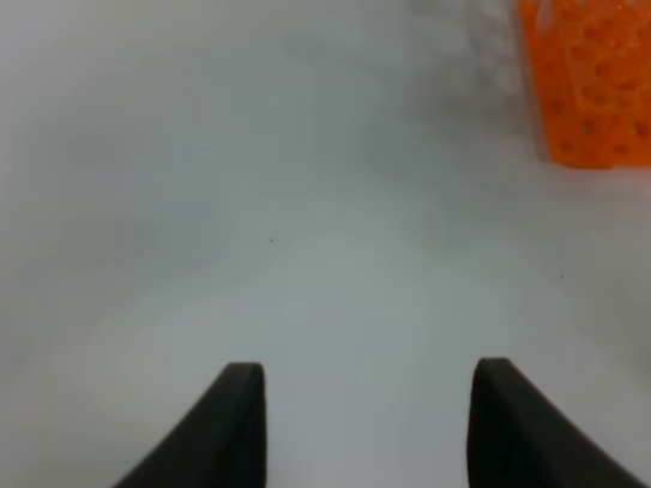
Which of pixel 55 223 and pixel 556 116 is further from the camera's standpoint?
pixel 556 116

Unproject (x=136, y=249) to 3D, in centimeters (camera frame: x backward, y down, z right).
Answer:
(-43.1, 0.3, -11.0)

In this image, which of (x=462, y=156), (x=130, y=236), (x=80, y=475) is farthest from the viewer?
(x=462, y=156)

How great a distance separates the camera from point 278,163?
47.4 centimetres

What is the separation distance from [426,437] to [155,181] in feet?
0.736

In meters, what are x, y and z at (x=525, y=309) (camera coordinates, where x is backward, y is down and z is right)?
(-0.432, 0.039, 0.120)

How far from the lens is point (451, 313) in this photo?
42.7cm

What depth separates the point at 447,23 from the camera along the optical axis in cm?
56.1

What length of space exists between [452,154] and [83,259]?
9.64 inches

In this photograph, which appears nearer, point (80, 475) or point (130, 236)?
point (80, 475)

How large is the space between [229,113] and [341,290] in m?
0.152

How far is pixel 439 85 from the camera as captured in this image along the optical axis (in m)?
0.525

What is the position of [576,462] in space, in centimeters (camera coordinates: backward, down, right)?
(-8.8, 2.6, 3.0)

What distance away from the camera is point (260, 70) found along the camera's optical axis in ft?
1.698

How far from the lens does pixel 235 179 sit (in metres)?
0.464

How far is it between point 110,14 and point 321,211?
0.223 meters

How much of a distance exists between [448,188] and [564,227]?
78mm

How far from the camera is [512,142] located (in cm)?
50.3

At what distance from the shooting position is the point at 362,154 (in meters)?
0.485

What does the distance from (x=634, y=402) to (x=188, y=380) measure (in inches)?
9.70

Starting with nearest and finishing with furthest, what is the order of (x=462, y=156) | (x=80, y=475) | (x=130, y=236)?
(x=80, y=475), (x=130, y=236), (x=462, y=156)

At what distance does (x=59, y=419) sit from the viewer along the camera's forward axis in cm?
37.5

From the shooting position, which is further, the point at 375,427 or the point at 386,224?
the point at 386,224
